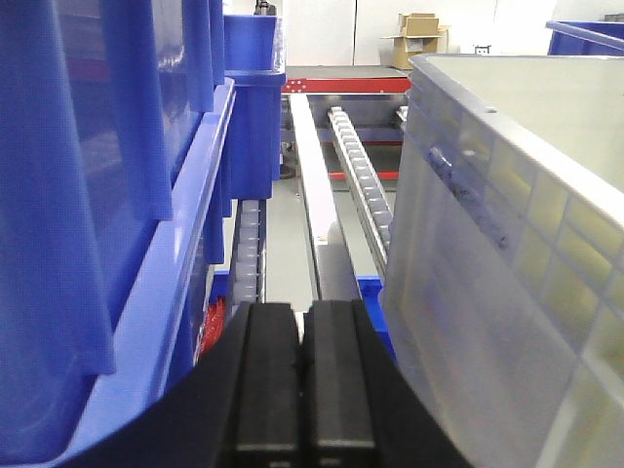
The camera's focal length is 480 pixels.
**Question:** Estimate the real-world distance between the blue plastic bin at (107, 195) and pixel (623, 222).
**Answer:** Around 18.4 cm, point to point.

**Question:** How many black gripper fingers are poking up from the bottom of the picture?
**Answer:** Two fingers

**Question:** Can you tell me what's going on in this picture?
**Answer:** A black gripper points down an aisle with metal rails, with blue plastic bins on the left and a big pale grey bin on the right.

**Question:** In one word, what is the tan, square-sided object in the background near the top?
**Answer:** Box

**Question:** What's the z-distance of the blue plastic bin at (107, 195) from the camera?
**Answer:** Estimated at 19.9 cm.

